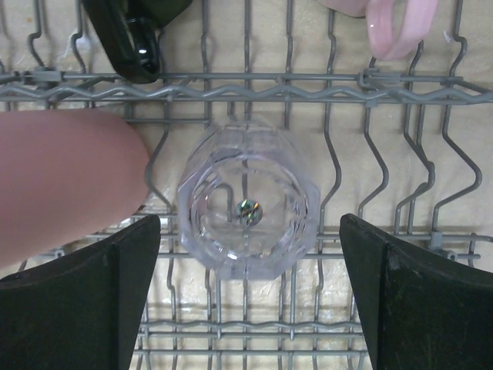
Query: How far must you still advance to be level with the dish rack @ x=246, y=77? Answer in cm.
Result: 11.3 centimetres
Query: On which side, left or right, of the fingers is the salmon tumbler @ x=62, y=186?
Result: left
